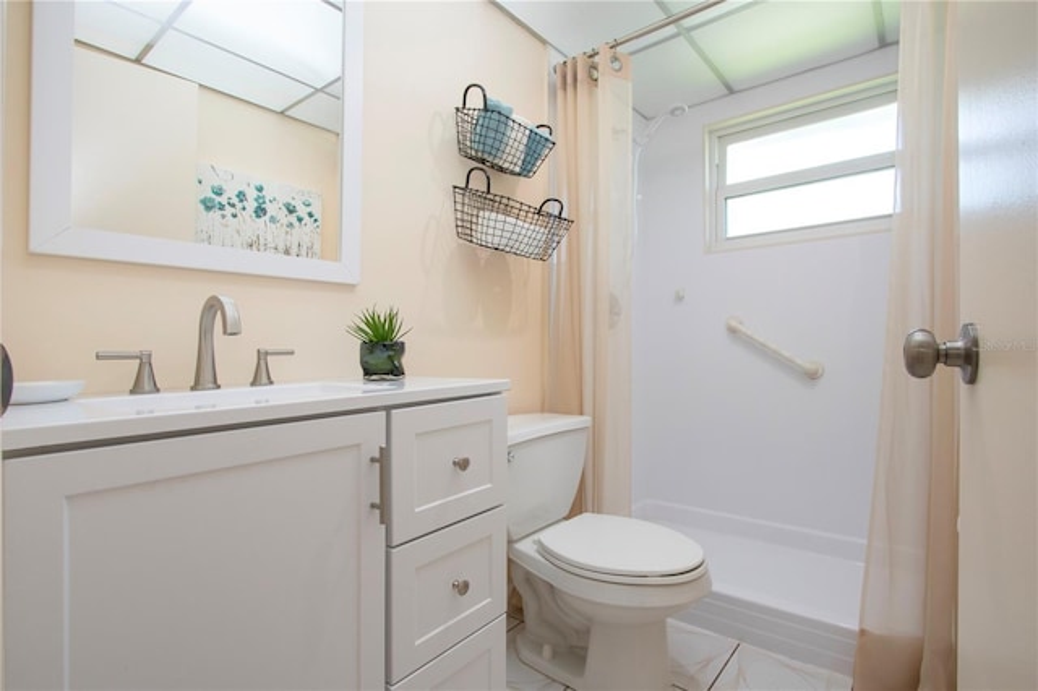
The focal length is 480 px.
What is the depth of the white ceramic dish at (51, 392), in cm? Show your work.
Endpoints: (12, 393), (82, 390)
Real span ≈ 11.0 cm
Span in the image = √((82 - 12)² + (393 - 390)²) = 70 px
Depth = focal length · real span / span in the image = 480 · 11.0 / 70 = 75.4 cm
